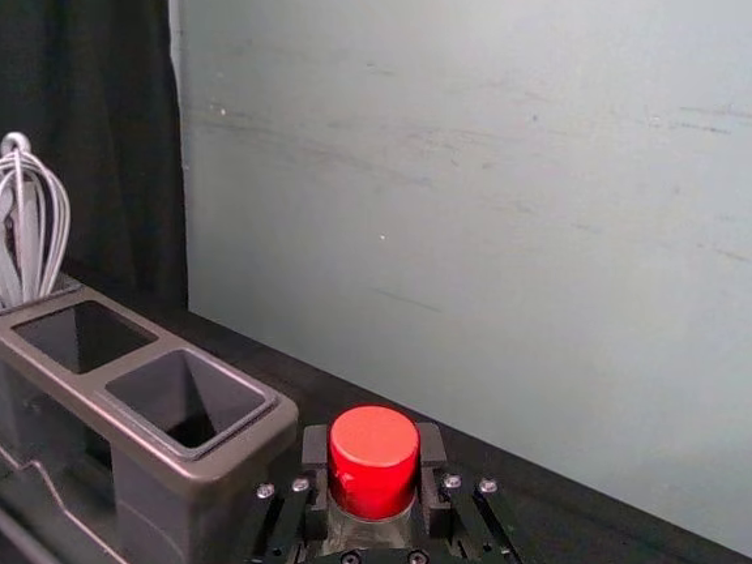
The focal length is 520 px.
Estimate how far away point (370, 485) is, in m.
0.139
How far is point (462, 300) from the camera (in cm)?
75.9
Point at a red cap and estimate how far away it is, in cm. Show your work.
Position in the image: (374, 461)
Edges: (374, 405), (374, 521)
Size in the image = 521 - 405 = 116 px
Physical size ~ 3.1 cm
Depth = focal length * physical size / size in the image = 520 * 3.1 / 116 = 13.9 cm
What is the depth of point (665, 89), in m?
0.561
